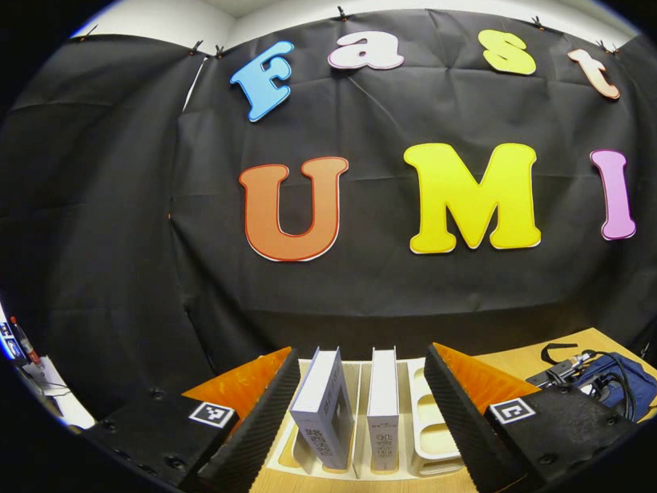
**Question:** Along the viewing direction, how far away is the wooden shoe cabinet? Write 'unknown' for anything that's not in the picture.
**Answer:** unknown

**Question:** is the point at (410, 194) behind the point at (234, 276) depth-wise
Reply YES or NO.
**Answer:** NO

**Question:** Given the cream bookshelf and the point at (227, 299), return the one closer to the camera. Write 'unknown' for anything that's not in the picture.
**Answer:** the cream bookshelf

